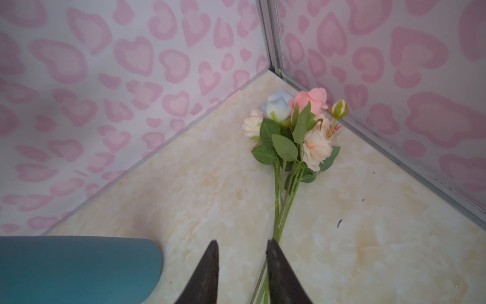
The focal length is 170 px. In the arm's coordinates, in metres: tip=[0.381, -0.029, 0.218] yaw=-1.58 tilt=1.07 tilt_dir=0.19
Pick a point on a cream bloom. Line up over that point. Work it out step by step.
Cream bloom: pixel (252, 122)
Where the gripper would land: (287, 261)
Gap right in the picture ≈ -0.028 m
Gap up in the picture ≈ 0.224 m
Picture right, in the arm's axes = (cos(yaw), sin(yaw)) = (cos(-1.58), sin(-1.58)) = (-0.009, -1.000)
Picture up, in the arm's axes = (-sin(yaw), cos(yaw)) = (1.000, -0.009)
Move = gap right × picture right + gap up × picture up = -0.028 × (-0.009, -1.000) + 0.224 × (1.000, -0.009) = (0.224, 0.026) m
Goal = tip + move = (0.381, -0.029) + (0.224, 0.026) = (0.605, -0.003) m
Length of the move = √(0.224² + 0.026²) = 0.226 m
Lined up before the move (within 0.02 m)? 0.226 ≥ 0.02, so no
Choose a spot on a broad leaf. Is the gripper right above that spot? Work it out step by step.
Broad leaf: pixel (270, 128)
Where the gripper would land: (287, 261)
Gap right in the picture ≈ 0.007 m, after correcting for the viewing angle (in raw pixels, the point is left of the landing spot)
Gap up in the picture ≈ 0.201 m
Picture right, in the arm's axes = (cos(yaw), sin(yaw)) = (cos(-1.58), sin(-1.58)) = (-0.009, -1.000)
Picture up, in the arm's axes = (-sin(yaw), cos(yaw)) = (1.000, -0.009)
Move = gap right × picture right + gap up × picture up = 0.007 × (-0.009, -1.000) + 0.201 × (1.000, -0.009) = (0.201, -0.009) m
Goal = tip + move = (0.381, -0.029) + (0.201, -0.009) = (0.582, -0.038) m
Length of the move = √(0.201² + (-0.009)²) = 0.201 m
Lined up (within 0.02 m)? 0.201 ≥ 0.02, so no
